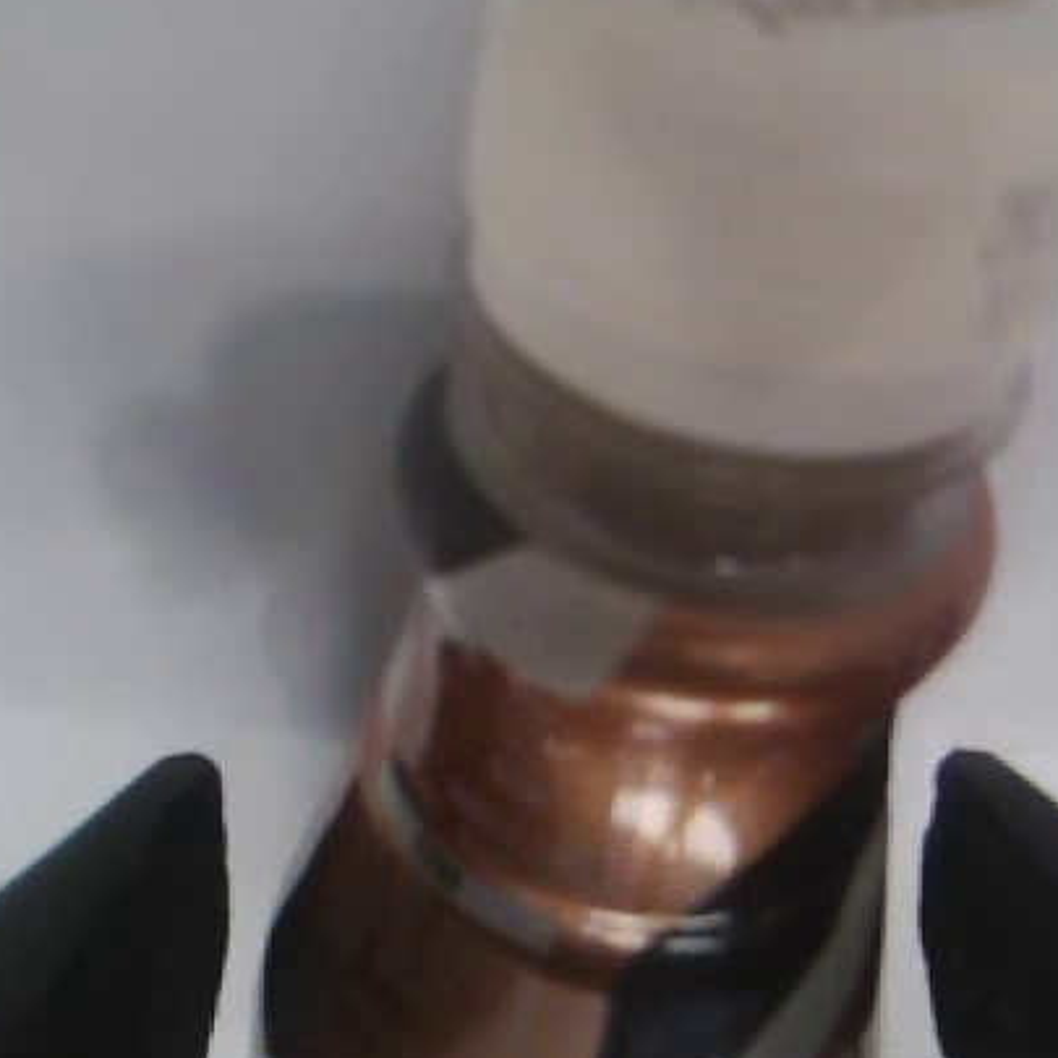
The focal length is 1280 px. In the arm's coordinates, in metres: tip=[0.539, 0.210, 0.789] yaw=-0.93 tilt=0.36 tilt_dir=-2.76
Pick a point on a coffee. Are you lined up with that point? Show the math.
Coffee: pixel (630, 813)
Going straight down, the gripper lands at: (591, 686)
Error right in the picture ≈ 0.005 m
Error up in the picture ≈ 0.037 m, after correcting for the viewing angle (in raw pixels, the point is below the landing spot)
Picture right, in the arm's axes = (cos(yaw), sin(yaw)) = (cos(-0.93), sin(-0.93)) = (0.598, -0.802)
Picture up, in the arm's axes = (-sin(yaw), cos(yaw)) = (0.802, 0.598)
Move = error right · picture right + error up · picture up = 0.005 · (0.598, -0.802) + 0.037 · (0.802, 0.598) = (0.033, 0.018) m
Target = tip + move = (0.539, 0.210) + (0.033, 0.018) = (0.572, 0.228) m
Length of the move = √(0.033² + 0.018²) = 0.038 m
Lined up (within 0.02 m)? 0.038 ≥ 0.02, so no
